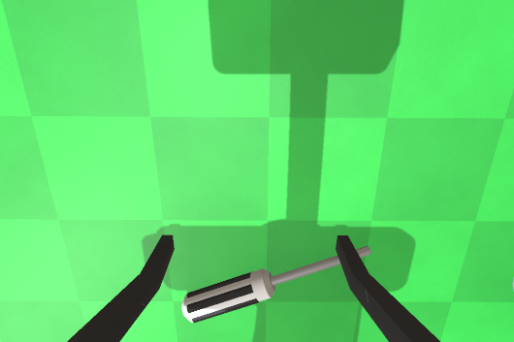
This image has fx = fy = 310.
(1) Measured only along the gripper's pointing direction, how far away from the fingertips is pixel 351,214 in centimetres?
Solution: 1.2 centimetres
(2) Camera view: pixel 351,214 left or right of the gripper?
(a) right
(b) left
Solution: a
(3) Relative to the gripper, where exactly is the screwdriver at 246,290: left/right, above/below, ahead/behind?
(a) 0.5 centimetres left, 2.8 centimetres down and 0.5 centimetres back
(b) 0.5 centimetres left, 2.8 centimetres up and 0.5 centimetres back
Solution: a
(4) Do you know how far the fingertips are from pixel 423,318?
(a) 12.6 centimetres
(b) 21.4 centimetres
Solution: a
(5) In the gripper's own coordinates, how far up or down is pixel 351,214 from its approach axis in centimetres?
Solution: 0.9 centimetres up
